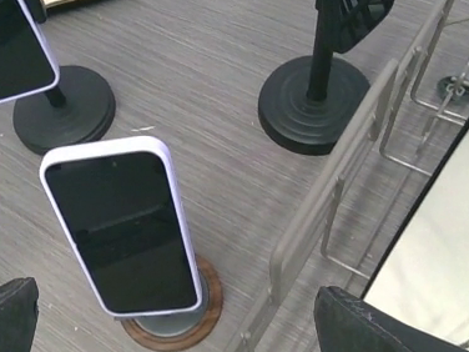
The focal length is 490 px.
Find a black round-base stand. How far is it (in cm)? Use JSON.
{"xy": [71, 114], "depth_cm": 50.6}
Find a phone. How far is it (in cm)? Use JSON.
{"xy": [110, 189], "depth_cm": 27.9}
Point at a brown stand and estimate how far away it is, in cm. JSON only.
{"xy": [176, 332], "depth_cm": 40.9}
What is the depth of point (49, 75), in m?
0.400
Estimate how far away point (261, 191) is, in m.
0.461
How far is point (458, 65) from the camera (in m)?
0.483
